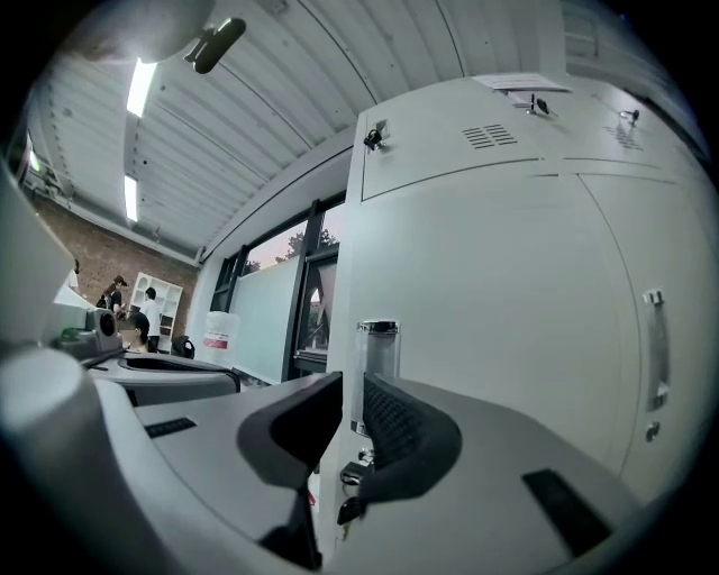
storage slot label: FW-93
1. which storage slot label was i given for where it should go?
the storage slot label is FW-93.
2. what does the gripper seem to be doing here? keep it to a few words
grasping a cabinet handle
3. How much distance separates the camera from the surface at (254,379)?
That's 1465 mm.
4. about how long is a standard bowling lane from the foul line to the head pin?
it's about 60 feet, or roughly 18.3 metres.
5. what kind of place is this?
it's an indoor room with a white ribbed ceiling, a brick wall and big windows.
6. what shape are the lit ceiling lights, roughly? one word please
rectangular
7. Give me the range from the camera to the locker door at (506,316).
The camera is 109 mm from the locker door at (506,316).
